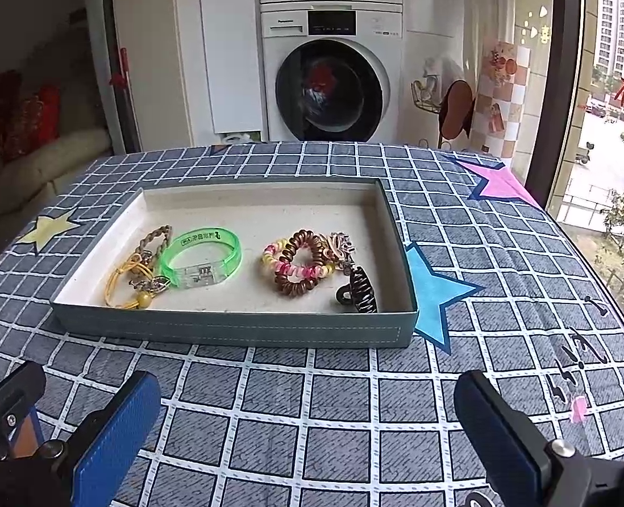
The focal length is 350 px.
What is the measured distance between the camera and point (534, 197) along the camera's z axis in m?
1.152

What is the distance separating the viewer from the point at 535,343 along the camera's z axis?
0.230m

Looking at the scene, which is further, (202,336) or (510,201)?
(510,201)

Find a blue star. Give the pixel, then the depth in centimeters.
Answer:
(435, 296), 28.0 centimeters

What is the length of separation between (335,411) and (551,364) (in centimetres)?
17.1

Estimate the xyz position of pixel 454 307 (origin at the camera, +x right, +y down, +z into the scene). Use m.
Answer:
(0.117, 0.043, 0.269)

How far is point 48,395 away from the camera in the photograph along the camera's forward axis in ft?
0.634

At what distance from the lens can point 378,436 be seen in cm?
18.4

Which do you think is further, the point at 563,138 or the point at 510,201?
the point at 563,138

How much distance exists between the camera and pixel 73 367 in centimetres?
21.9

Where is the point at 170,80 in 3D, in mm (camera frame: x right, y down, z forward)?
(-514, -646, 1103)

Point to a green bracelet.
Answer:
[201,259]

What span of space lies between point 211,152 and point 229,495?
532mm

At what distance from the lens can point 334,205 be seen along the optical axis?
1.316ft

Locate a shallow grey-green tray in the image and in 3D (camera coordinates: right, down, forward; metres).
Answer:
(235, 328), at (-0.052, 0.051, 0.229)

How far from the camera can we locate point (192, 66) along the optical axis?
4.012 feet

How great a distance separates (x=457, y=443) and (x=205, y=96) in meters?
1.588

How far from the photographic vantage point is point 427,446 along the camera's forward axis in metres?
0.176

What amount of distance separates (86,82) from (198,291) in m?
1.620
